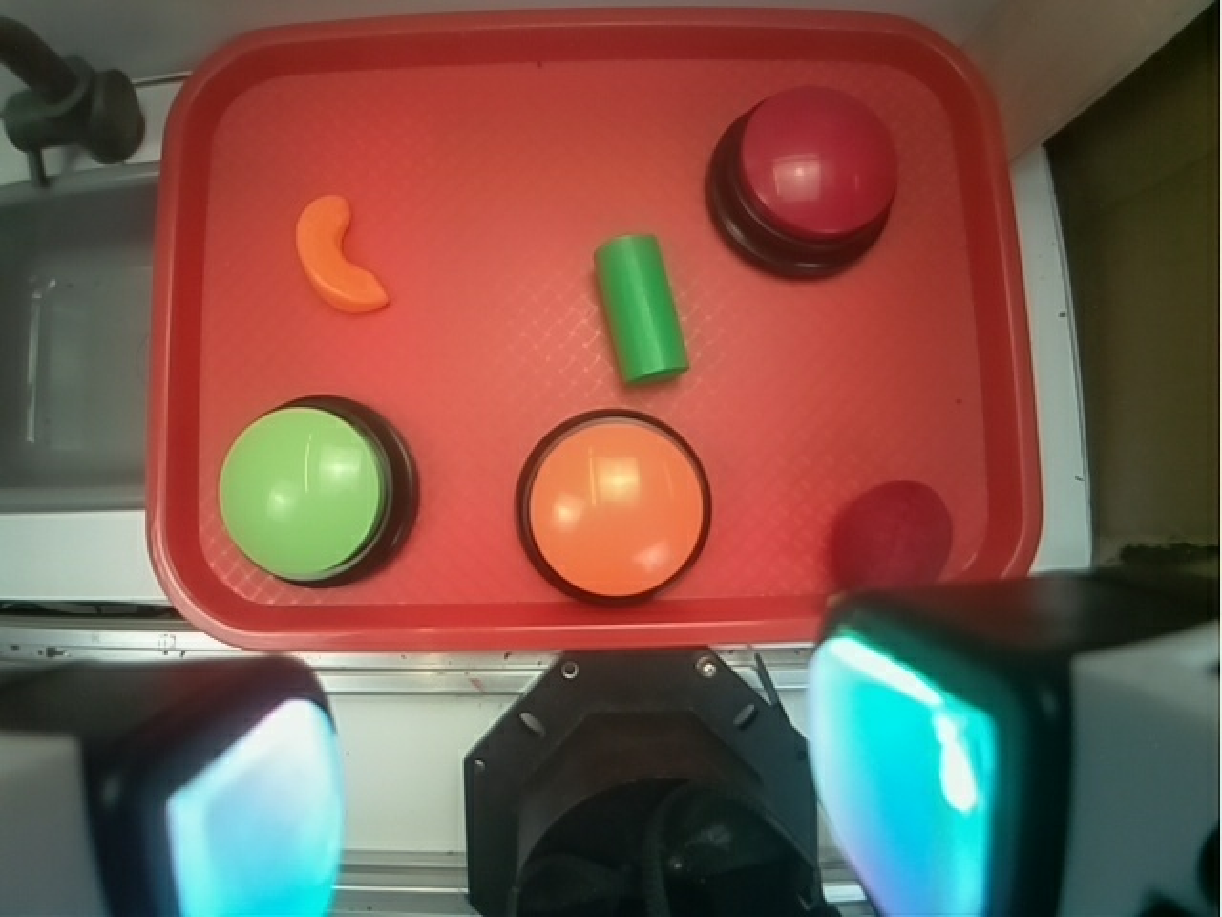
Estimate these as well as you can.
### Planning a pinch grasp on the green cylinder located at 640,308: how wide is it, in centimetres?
About 3.2 cm, judging by the image.

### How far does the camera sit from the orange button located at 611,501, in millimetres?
Roughly 270 mm.

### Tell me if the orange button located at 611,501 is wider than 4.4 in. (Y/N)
N

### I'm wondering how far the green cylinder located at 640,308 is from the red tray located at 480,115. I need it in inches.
Straight line: 5.5 in.

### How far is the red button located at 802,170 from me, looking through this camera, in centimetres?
That's 27.6 cm.

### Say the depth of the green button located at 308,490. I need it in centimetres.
27.7 cm.

